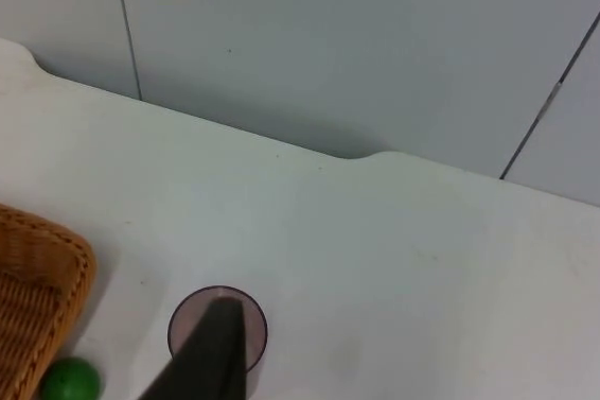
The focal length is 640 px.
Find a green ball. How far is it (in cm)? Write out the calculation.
Position in the image: (69, 382)
Edges: (41, 380), (100, 380)
Span in pixels = 100 − 41 = 59 px
Real span ≈ 4.3 cm
Depth = focal length × real span / span in pixels = 640 × 4.3 / 59 = 46.6 cm
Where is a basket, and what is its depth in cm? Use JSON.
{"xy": [15, 274], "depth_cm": 57.6}
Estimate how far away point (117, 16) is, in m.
0.66
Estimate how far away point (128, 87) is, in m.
0.75
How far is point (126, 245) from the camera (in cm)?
60.3
